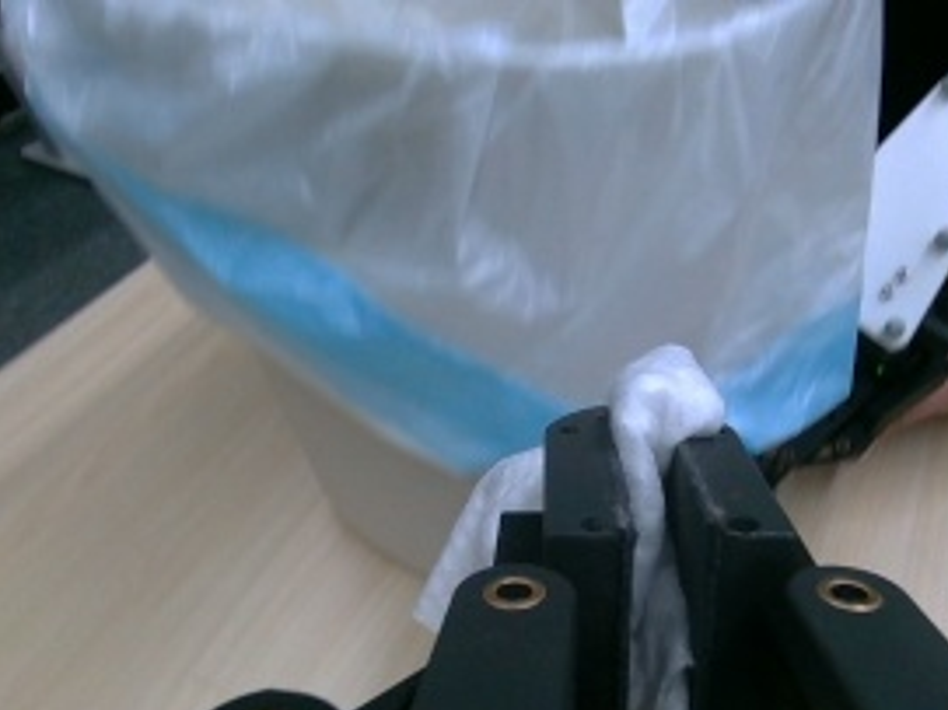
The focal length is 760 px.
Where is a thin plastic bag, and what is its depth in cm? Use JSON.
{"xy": [480, 194], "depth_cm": 15.1}
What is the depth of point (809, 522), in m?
0.36
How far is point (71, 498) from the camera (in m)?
0.38
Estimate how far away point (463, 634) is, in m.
0.07
